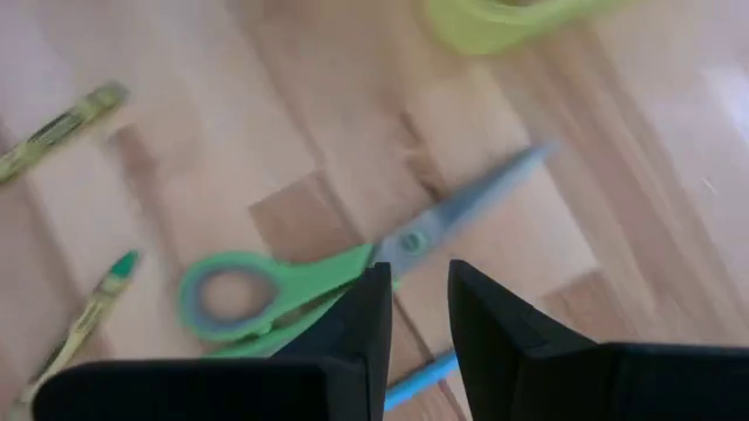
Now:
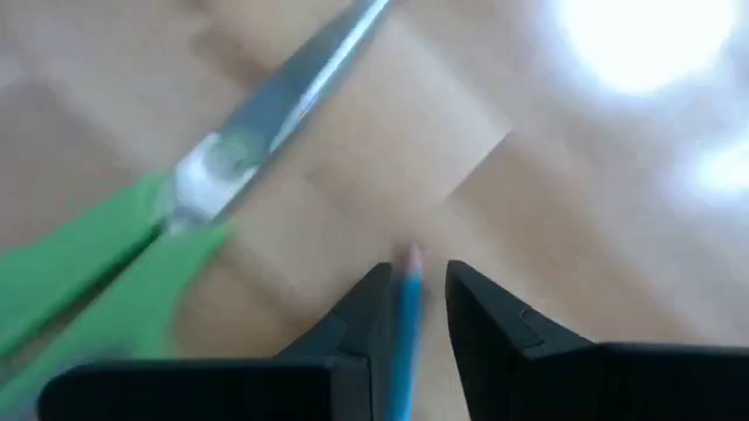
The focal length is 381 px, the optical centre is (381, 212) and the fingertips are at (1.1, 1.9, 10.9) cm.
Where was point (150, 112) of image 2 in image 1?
[374, 202]
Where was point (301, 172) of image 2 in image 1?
[455, 254]
